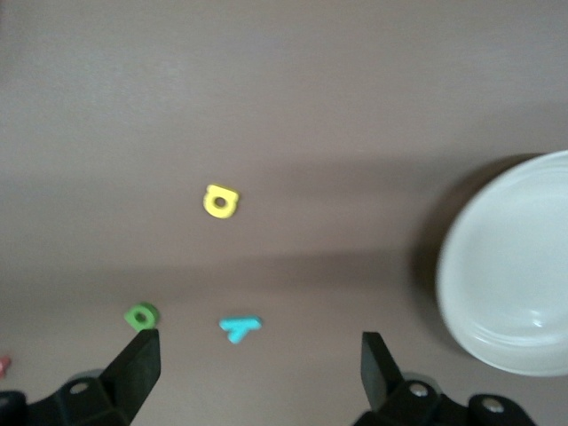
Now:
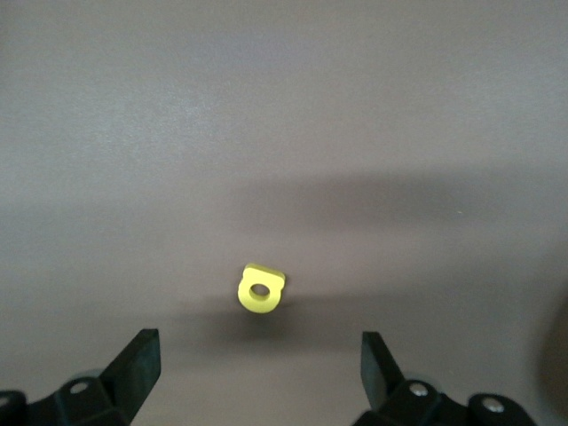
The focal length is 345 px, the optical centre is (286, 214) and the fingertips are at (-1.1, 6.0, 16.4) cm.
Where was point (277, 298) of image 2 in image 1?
[233, 208]
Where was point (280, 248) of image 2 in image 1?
[235, 173]
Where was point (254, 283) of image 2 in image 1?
[215, 196]
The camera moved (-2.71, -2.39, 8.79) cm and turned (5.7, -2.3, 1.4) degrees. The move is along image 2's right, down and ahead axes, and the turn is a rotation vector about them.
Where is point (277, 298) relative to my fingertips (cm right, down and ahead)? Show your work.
Match in image 1: (233, 208)
Lens distortion: small
Corrected for the turn = (233, 208) rotated by (-5.7, 2.3, -1.4) degrees = (247, 243)
Parallax in y = 243 - 298 = -55 px
Pixels from centre = 243 - 214 = 29 px
Depth = (focal length * move down - pixels from centre * move ahead) / parallax = (345 * (-2.39) - 29 * 8.79) / (-55) = (-824.55 - 254.91) / (-55) = -1079.46 / (-55) = 19.6 cm
Right of the camera = (x - centre x) * depth / focal length = (277 - 286) * 19.6 / 345 = -0.5 cm
Down from the camera = (y - centre y) * depth / focal length = (298 - 214) * 19.6 / 345 = 4.8 cm
Offset = (right, down, depth) - fingertips = (-0.5, 4.8, 19.6) - (-1.1, 6.0, 16.4) = (0.6, -1.2, 3.2) cm
Between the fingers? no
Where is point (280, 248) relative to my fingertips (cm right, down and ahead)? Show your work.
Match in image 1: (235, 173)
Lens distortion: small
Corrected for the turn = (235, 173) rotated by (-5.7, 2.3, -1.4) degrees = (249, 209)
Parallax in y = 209 - 248 = -39 px
Pixels from centre = 209 - 214 = -5 px
Depth = (focal length * move down - pixels from centre * move ahead) / parallax = (345 * (-2.39) - (-5) * 8.79) / (-39) = (-824.55 - (-43.95)) / (-39) = -780.6 / (-39) = 20.0 cm
Right of the camera = (x - centre x) * depth / focal length = (280 - 286) * 20.0 / 345 = -0.3 cm
Down from the camera = (y - centre y) * depth / focal length = (248 - 214) * 20.0 / 345 = 2.0 cm
Offset = (right, down, depth) - fingertips = (-0.3, 2.0, 20.0) - (-1.1, 6.0, 16.4) = (0.8, -4.0, 3.6) cm
Between the fingers? no
